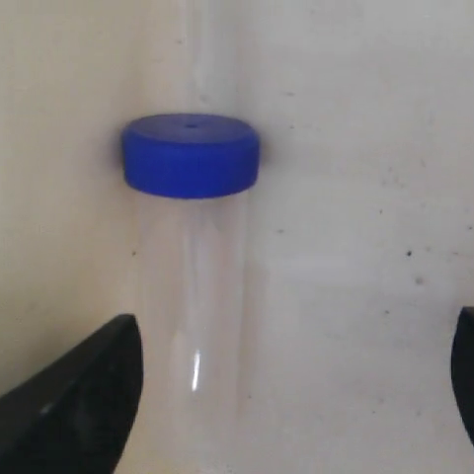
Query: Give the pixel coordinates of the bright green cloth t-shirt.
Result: No bright green cloth t-shirt in view, so I can't say.
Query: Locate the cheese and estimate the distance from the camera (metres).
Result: This photo doesn't show any cheese.
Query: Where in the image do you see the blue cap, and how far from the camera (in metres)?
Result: [190, 156], 0.11 m
